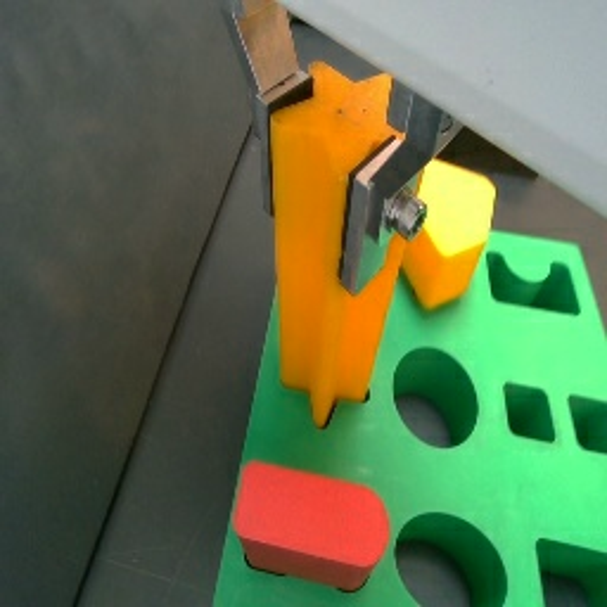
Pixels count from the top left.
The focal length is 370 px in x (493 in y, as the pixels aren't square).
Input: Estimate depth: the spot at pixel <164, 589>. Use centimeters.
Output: Roughly 22.8 cm.
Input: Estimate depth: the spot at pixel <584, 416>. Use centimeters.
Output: Roughly 23.8 cm.
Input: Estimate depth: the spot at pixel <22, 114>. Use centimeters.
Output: Roughly 25.5 cm.
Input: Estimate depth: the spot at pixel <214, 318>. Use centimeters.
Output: Roughly 32.1 cm.
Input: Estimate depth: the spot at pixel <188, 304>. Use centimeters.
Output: Roughly 32.7 cm.
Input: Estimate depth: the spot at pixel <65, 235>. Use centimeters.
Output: Roughly 25.9 cm.
